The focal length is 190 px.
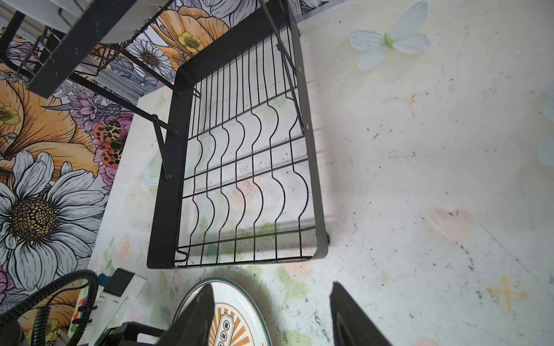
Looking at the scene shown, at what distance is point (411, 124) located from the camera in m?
0.24

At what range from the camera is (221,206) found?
1.144ft

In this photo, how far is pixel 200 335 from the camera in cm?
7.4

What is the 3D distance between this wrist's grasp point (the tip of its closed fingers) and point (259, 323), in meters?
0.20

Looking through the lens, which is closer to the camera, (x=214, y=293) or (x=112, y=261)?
(x=214, y=293)

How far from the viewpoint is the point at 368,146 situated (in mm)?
262

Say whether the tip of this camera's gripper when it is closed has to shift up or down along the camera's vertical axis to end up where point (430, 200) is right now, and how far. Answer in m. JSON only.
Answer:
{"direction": "up", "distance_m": 0.032}

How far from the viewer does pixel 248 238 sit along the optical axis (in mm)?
294

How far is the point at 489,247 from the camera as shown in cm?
18.4

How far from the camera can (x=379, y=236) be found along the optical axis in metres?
0.23

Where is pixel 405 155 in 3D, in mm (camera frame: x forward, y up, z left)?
(238, 32, -165)

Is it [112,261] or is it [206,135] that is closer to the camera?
[206,135]

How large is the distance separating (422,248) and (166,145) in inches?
16.95

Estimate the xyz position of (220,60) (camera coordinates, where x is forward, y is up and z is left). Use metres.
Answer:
(0.432, 0.256, 0.114)

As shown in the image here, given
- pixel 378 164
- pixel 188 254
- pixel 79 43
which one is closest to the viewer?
pixel 79 43

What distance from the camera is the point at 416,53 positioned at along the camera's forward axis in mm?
263

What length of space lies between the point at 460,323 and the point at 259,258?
0.22 meters

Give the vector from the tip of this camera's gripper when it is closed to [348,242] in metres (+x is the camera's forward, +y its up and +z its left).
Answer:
(0.150, -0.019, -0.098)

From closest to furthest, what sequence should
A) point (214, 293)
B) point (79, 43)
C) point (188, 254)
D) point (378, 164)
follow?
point (79, 43) < point (378, 164) < point (214, 293) < point (188, 254)

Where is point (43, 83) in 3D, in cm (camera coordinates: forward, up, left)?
(21.3, 10.3, 25.0)

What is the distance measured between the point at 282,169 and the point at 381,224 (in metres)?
0.15

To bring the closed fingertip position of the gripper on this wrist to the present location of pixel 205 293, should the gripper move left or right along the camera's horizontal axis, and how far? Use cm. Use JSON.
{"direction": "left", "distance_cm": 2.8}

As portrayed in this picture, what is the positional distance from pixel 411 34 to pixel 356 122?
13.7cm

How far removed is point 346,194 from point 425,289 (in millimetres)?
121

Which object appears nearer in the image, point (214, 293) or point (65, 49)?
point (65, 49)

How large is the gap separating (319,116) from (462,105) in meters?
0.17

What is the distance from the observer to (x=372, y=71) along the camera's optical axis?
0.29 metres
